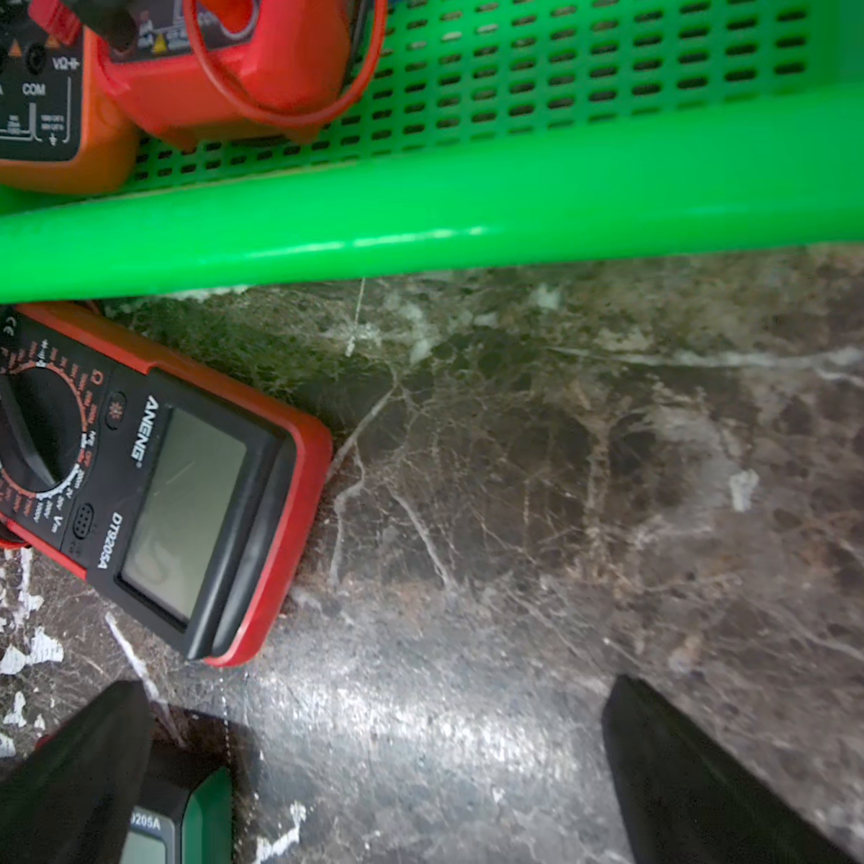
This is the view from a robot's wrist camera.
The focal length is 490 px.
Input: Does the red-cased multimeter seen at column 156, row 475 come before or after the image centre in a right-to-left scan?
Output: after
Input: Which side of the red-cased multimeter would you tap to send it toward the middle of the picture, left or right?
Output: left
